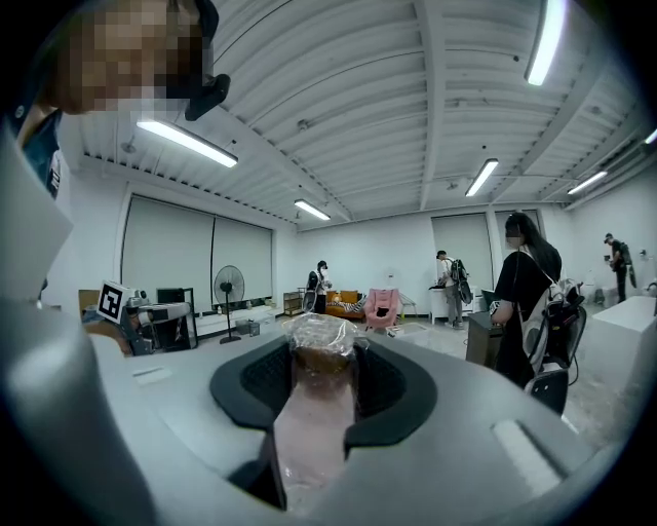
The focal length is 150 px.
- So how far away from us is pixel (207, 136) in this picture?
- approx. 1.31 m
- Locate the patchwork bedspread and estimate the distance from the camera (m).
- no patchwork bedspread in this image
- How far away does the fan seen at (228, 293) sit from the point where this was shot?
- approx. 2.65 m
